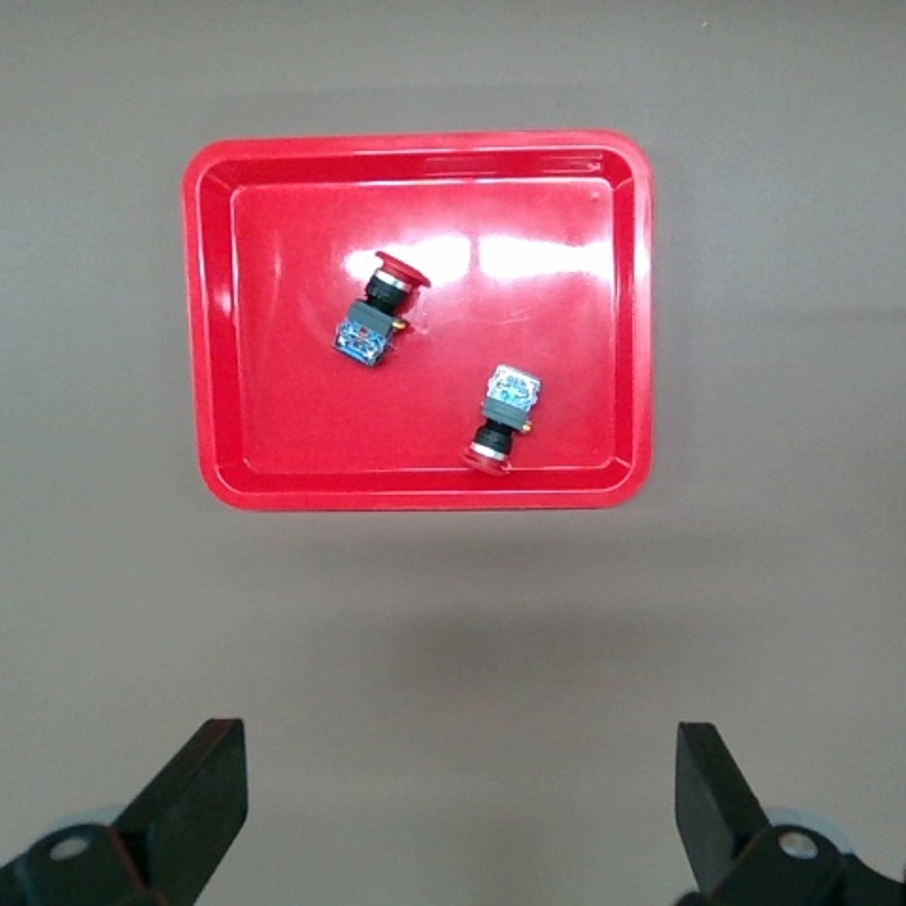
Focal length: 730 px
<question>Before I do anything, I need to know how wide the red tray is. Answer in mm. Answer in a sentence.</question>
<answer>The real width of the red tray is roughly 331 millimeters.</answer>
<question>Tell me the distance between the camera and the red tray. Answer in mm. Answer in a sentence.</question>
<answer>Measured from the camera, the red tray is 560 millimeters away.</answer>
